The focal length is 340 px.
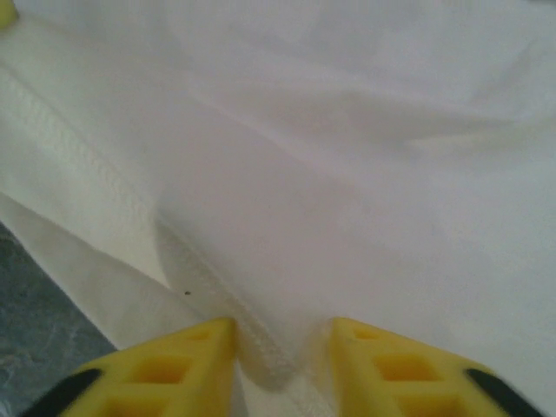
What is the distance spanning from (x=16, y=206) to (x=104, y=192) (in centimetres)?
3.2

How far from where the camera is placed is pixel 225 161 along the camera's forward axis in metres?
0.15

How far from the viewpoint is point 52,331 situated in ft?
0.37

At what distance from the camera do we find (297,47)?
0.19m

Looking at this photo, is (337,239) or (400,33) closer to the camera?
(337,239)

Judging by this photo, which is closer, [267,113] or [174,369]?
[174,369]

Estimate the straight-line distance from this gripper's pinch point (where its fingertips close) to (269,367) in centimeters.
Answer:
2.4

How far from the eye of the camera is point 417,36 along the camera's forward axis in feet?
0.66

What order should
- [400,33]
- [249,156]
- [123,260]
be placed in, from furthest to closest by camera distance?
1. [400,33]
2. [249,156]
3. [123,260]

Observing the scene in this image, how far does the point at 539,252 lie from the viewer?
0.14m

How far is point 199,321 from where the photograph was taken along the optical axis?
0.12 m

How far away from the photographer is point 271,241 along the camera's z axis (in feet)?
0.43

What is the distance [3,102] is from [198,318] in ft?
0.42

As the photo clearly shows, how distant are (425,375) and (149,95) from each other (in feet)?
0.51

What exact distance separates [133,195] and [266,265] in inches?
2.29

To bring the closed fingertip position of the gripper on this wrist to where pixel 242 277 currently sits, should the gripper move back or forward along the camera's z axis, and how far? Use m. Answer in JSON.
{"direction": "forward", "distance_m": 0.028}

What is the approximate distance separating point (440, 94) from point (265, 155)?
103 millimetres

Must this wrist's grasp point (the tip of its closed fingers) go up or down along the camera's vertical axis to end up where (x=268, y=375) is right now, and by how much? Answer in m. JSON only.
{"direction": "down", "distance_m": 0.020}

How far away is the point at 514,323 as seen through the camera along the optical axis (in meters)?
0.13

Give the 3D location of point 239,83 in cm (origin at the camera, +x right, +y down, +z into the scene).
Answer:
(-2.1, -6.1, 16.9)

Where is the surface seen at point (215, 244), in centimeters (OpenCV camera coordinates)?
(-2.4, 1.4, 12.6)

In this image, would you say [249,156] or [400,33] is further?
[400,33]

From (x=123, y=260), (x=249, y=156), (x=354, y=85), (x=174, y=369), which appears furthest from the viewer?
(x=354, y=85)

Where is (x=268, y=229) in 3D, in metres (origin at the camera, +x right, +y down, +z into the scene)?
(-0.005, 0.009, 0.133)

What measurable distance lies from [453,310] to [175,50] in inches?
6.96

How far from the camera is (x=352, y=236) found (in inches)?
5.42

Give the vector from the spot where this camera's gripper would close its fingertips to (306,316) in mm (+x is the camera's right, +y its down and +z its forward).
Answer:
(8, 4, 26)
